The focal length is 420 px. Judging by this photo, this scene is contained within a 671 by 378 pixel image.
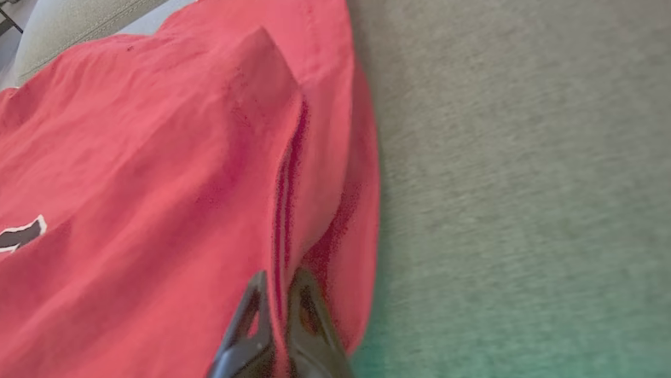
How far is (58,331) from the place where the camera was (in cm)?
11.6

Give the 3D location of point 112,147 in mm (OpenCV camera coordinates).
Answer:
(-95, -19, 173)

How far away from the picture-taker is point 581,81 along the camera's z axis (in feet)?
0.40

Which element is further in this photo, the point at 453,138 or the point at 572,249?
the point at 453,138

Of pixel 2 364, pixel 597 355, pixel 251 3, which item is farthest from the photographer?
pixel 251 3

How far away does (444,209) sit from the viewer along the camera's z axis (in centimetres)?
11.1

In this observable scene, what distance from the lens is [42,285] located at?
137 millimetres

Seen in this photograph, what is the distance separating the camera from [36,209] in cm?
17.2

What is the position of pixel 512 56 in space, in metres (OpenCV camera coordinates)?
(0.050, -0.037, 0.134)

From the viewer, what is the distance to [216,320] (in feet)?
0.34

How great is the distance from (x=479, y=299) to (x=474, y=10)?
0.10 m

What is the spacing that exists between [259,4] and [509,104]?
0.12 metres

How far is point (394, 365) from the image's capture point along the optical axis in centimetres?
9.3

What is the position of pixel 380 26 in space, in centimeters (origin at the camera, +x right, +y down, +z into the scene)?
(1.5, -5.8, 16.5)

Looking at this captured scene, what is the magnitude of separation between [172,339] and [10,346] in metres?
0.06

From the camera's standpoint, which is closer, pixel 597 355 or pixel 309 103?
pixel 597 355

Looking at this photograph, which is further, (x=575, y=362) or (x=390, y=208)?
(x=390, y=208)

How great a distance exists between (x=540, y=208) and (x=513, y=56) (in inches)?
2.03

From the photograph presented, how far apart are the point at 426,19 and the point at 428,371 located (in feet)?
0.39

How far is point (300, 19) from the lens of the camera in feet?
0.52

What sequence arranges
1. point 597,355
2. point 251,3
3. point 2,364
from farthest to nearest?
point 251,3, point 2,364, point 597,355

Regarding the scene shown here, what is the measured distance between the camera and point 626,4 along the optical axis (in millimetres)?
132
